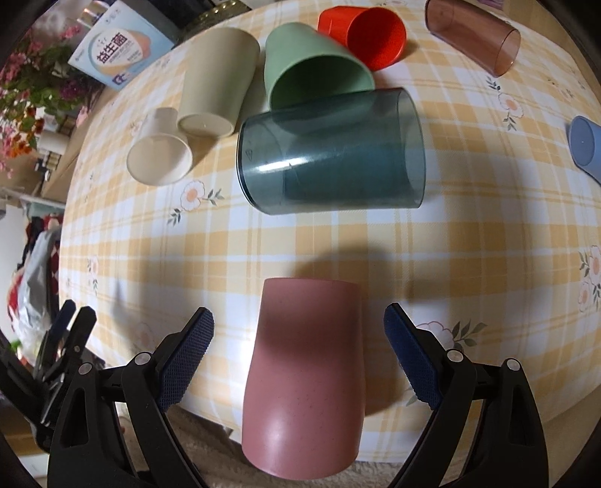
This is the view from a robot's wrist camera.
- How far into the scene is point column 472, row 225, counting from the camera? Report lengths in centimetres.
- 12.3 centimetres
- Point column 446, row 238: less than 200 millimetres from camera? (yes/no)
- yes
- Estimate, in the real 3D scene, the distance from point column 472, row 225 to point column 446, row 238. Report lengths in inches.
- 0.9 inches
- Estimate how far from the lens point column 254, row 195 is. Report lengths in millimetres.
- 118 millimetres
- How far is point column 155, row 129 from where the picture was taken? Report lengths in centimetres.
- 15.3 centimetres
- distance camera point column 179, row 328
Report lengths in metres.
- 0.187 metres
